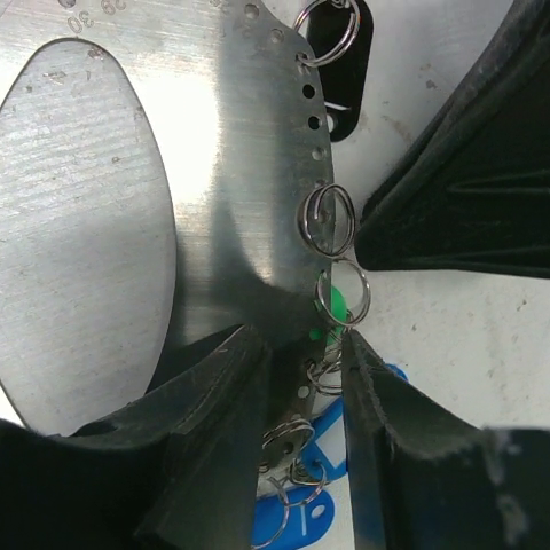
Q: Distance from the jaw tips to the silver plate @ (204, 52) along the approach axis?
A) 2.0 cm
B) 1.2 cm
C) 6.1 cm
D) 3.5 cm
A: C
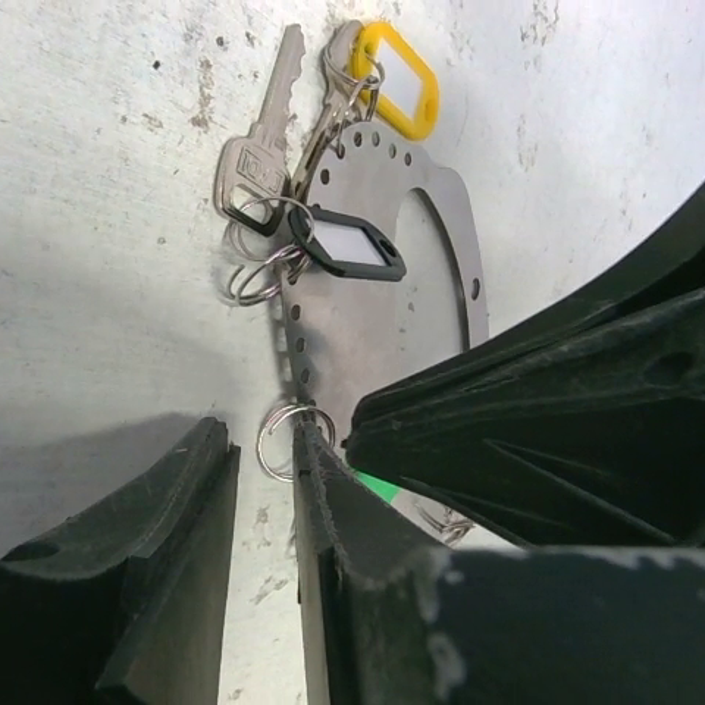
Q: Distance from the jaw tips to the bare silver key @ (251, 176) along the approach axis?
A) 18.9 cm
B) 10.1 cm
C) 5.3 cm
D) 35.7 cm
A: C
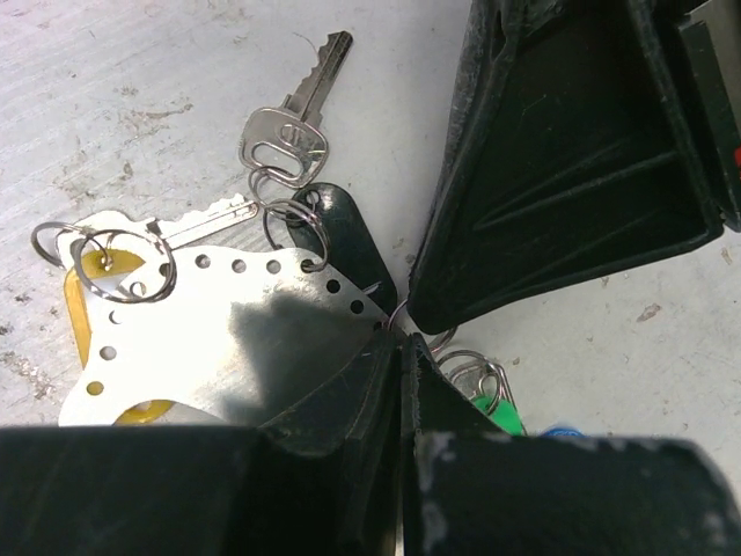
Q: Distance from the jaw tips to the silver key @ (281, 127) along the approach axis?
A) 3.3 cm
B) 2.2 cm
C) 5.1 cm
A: C
